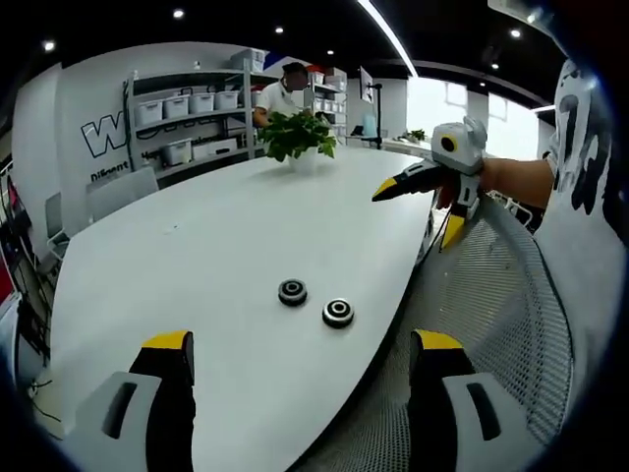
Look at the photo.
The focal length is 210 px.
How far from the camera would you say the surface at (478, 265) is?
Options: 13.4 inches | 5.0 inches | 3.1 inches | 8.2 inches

8.2 inches

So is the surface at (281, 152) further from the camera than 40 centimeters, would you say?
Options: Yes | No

Yes

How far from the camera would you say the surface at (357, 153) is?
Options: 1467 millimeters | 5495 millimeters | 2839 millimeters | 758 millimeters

1467 millimeters

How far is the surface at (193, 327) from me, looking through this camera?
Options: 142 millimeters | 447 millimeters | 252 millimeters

252 millimeters

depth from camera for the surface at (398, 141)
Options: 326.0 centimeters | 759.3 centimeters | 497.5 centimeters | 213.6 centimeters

326.0 centimeters

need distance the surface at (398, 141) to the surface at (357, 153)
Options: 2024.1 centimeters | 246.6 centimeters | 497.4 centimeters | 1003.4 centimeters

246.6 centimeters

